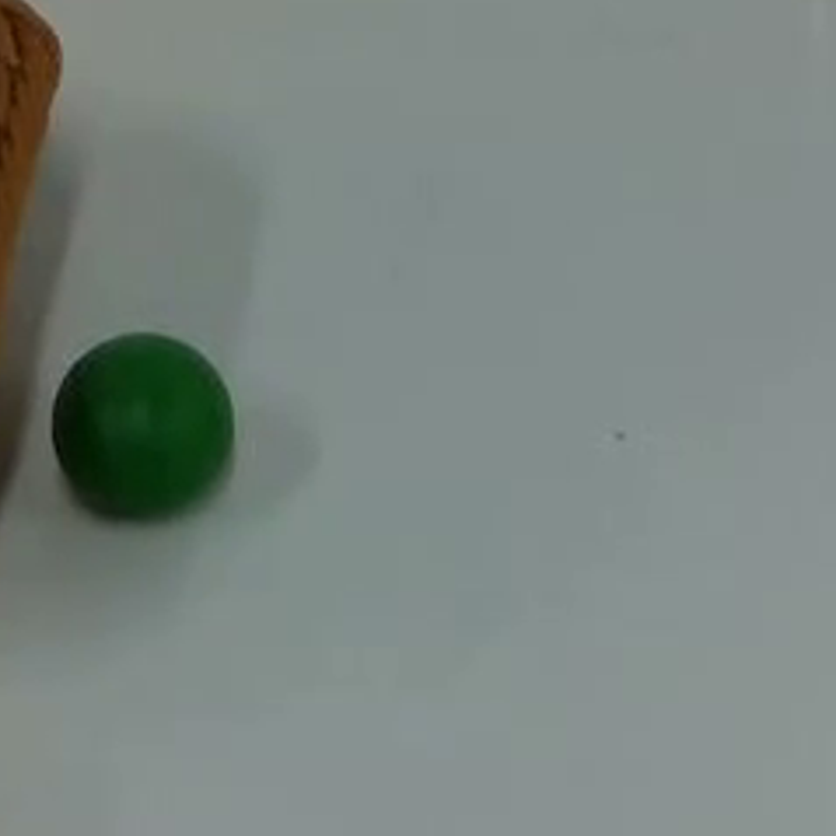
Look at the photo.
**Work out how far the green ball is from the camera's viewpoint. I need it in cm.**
50.8 centimetres

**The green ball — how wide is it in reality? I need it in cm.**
4.3 centimetres

